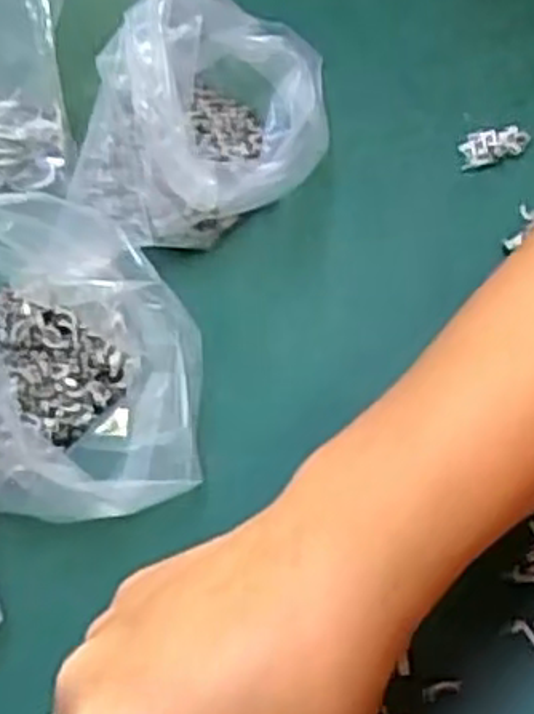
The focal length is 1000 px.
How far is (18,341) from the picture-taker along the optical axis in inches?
15.35

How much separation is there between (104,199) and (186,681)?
25.6 centimetres

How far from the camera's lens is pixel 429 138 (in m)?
0.441

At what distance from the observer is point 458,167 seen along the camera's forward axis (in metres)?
0.428

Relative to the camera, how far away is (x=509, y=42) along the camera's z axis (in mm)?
478

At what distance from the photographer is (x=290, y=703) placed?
232 mm

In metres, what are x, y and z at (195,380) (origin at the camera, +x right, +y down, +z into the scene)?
(-0.023, 0.008, 0.348)

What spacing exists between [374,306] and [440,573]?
0.162 metres

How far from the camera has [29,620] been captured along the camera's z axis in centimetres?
33.5

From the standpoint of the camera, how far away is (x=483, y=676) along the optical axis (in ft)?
0.981

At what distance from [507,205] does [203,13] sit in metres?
0.147

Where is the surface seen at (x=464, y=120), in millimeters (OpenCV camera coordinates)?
(89, -106, 441)

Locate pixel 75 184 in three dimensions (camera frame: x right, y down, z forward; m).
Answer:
(-0.082, -0.075, 0.449)

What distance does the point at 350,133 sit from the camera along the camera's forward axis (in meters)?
0.445

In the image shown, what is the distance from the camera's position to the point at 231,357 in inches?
15.17

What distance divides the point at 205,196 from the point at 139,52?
0.203 feet
